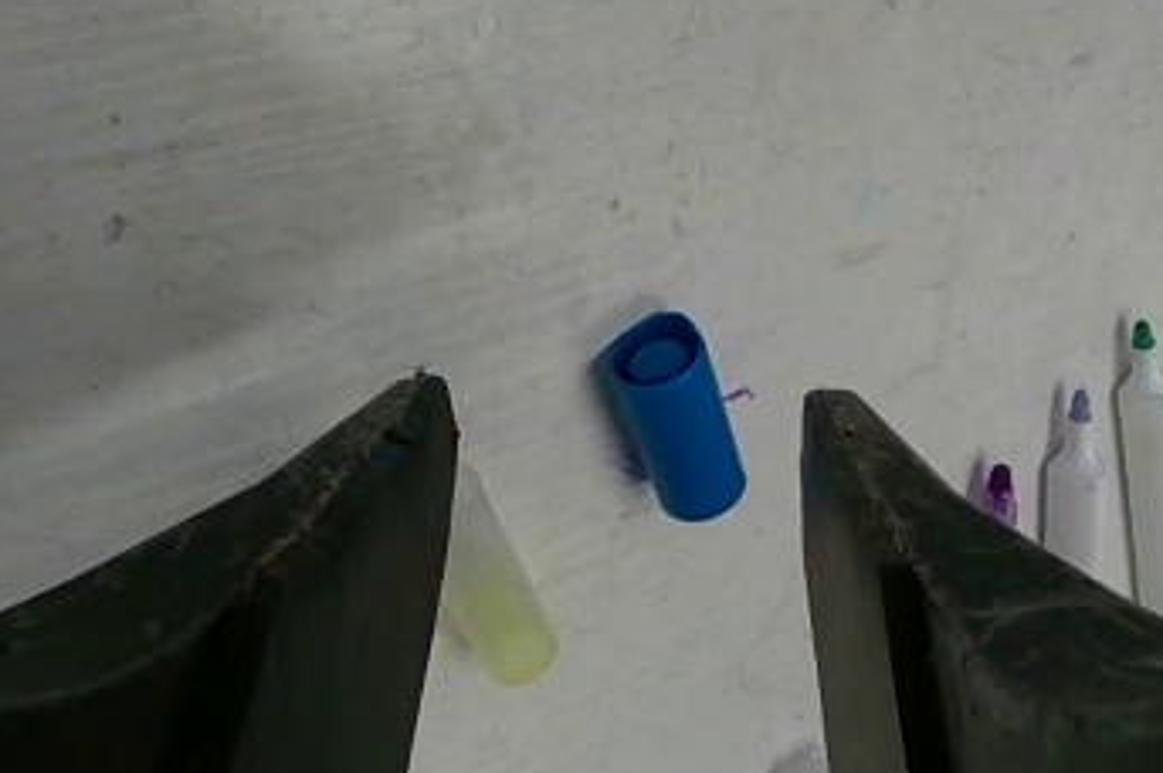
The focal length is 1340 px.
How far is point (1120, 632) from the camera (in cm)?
7.9
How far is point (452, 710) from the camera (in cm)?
21.0
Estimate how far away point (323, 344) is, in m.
0.17
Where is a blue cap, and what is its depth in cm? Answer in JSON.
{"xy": [662, 374], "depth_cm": 19.5}
